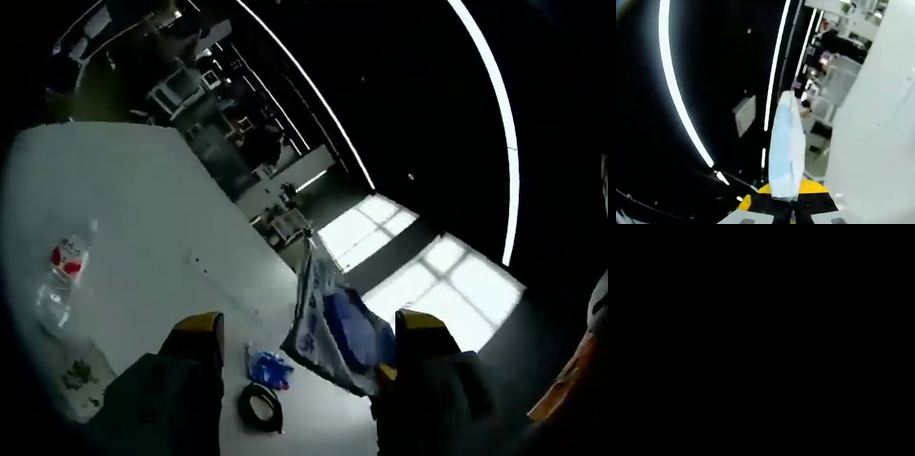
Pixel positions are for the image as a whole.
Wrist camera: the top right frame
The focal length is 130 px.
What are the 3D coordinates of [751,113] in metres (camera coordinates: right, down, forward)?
(-0.396, 0.023, 3.637)

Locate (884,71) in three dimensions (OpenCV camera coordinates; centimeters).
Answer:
(48.7, -18.4, 36.2)

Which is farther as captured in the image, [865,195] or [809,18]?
[809,18]

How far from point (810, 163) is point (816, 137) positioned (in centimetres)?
105.0

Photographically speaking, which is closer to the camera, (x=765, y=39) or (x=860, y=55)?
(x=860, y=55)

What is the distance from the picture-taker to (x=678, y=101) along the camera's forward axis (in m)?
1.44

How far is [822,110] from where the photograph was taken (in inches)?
97.69

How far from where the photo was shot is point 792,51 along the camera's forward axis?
4749 mm

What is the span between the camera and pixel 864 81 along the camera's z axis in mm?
595

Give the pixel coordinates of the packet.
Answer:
(787,152)

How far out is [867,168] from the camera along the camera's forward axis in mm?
304

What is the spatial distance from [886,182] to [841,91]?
921 mm

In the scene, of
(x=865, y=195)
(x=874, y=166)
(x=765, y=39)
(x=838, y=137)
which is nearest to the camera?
(x=865, y=195)

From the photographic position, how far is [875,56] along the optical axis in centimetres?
48.8

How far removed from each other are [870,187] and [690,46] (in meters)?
2.37

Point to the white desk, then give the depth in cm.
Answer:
[881,161], 24.1 cm

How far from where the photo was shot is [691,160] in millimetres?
2014

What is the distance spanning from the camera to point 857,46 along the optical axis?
189.1 centimetres

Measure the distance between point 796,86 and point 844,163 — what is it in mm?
3159
